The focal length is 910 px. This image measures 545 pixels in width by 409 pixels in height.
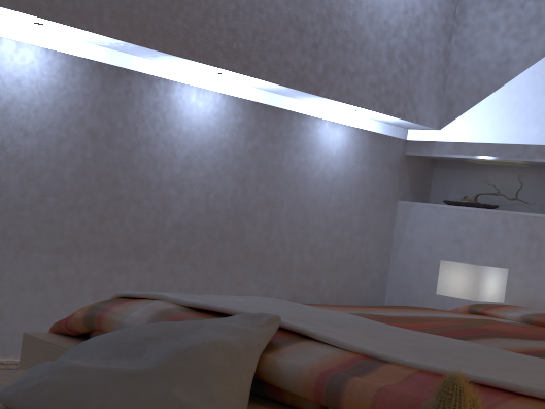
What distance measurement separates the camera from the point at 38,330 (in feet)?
12.3

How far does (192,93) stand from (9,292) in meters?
1.25

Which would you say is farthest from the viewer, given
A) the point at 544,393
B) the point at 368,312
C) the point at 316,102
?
the point at 316,102

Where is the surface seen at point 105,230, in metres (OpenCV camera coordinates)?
(-0.72, 0.11, 3.94)

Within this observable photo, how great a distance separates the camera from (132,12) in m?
3.69

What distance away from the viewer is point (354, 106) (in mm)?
4701

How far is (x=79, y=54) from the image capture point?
379cm

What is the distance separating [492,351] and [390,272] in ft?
10.6

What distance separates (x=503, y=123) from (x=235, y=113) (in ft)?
4.95

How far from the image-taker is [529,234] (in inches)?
188

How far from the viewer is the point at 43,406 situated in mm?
1716

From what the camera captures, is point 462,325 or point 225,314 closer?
point 225,314

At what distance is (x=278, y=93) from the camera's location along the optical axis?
4.57m

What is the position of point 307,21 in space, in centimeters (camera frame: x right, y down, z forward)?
(17, -87, 440)

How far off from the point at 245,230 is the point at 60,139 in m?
1.14

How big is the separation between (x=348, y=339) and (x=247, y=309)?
1.24 feet

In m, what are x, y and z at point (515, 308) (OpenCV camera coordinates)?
(0.98, 0.42, 3.68)

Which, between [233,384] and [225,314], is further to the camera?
[225,314]

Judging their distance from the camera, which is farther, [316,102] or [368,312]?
[316,102]

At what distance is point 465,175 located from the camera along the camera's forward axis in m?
5.43

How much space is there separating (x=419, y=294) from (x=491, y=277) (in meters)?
0.84

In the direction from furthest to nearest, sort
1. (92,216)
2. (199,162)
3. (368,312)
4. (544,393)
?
(199,162) > (92,216) > (368,312) > (544,393)

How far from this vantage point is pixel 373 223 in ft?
17.2
